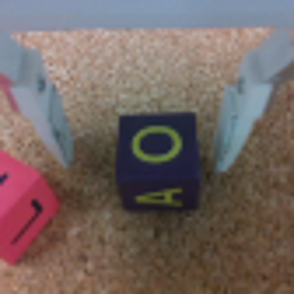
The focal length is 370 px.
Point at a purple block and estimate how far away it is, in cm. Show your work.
Location: (159, 162)
Opposite edges: (157, 117), (157, 208)
Size in pixels = 208 − 117 = 91 px
Actual size ≈ 4.1 cm
Depth = focal length × actual size ÷ size in pixels = 370 × 4.1 ÷ 91 = 16.7 cm
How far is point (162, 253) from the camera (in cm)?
16.5
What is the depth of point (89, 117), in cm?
21.0
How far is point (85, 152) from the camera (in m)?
0.20
